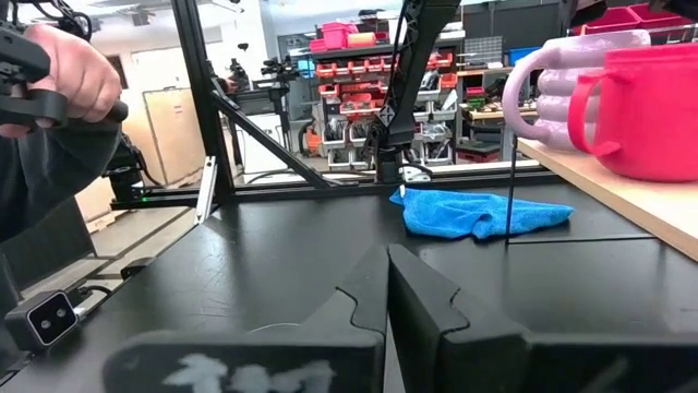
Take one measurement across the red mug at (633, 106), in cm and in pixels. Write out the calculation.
Real size: about 8.9 cm
Endpoints: (633, 49), (633, 177)
Size in the image = 177 - 49 = 128 px
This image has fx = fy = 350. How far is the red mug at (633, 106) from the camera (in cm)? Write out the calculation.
Distance from the camera = focal length * real size / size in the image = 350 * 8.9 / 128 = 24.3 cm
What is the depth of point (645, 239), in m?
0.463
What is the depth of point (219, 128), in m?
0.731
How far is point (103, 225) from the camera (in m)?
3.161
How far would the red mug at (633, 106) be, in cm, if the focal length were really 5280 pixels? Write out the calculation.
Distance from the camera = focal length * real size / size in the image = 5280 * 8.9 / 128 = 367.1 cm
